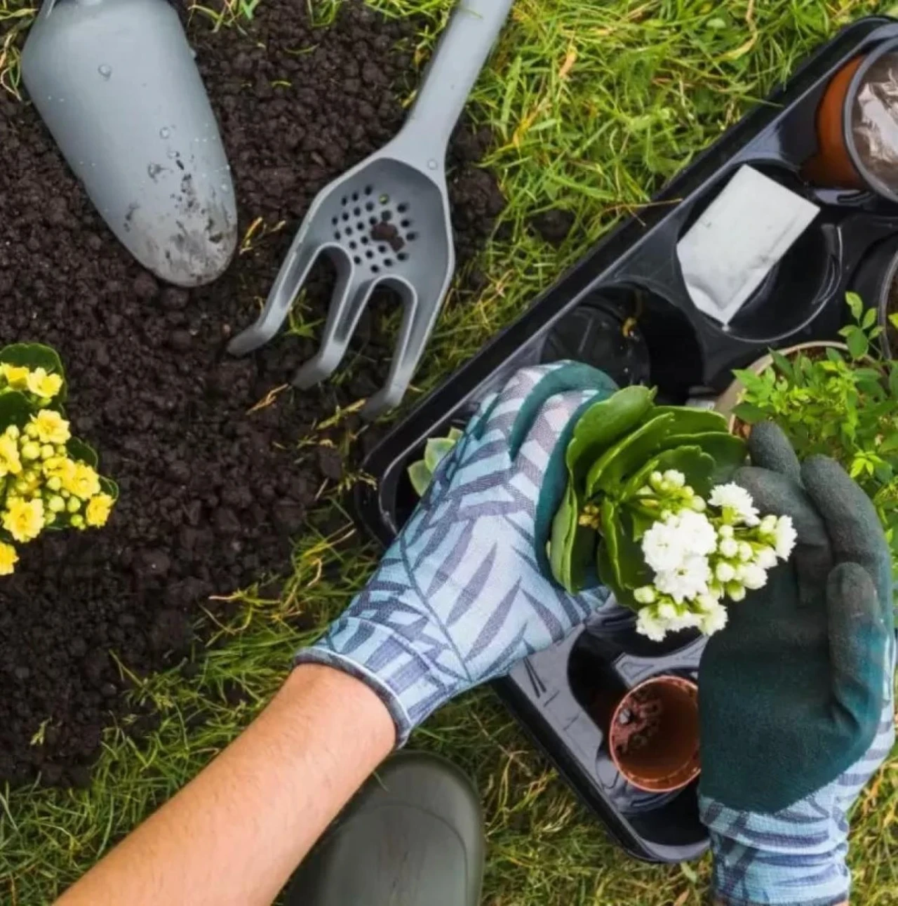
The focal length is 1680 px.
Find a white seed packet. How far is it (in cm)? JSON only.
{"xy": [740, 242], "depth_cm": 94.7}
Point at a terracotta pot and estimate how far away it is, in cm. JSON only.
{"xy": [835, 135], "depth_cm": 90.9}
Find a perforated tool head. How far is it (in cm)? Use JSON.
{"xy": [366, 260], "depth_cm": 92.2}
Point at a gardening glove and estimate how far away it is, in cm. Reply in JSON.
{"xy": [472, 556], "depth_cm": 84.4}
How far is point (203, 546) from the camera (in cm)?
91.4
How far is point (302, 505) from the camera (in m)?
0.928
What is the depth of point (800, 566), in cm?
81.1
